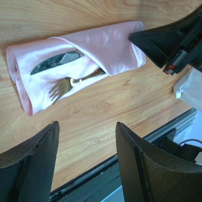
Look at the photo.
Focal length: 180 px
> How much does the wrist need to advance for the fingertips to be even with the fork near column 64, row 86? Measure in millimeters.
115
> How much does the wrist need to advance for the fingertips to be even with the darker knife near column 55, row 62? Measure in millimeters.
114
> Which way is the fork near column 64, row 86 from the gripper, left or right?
left
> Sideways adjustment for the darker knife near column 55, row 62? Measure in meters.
left 0.043
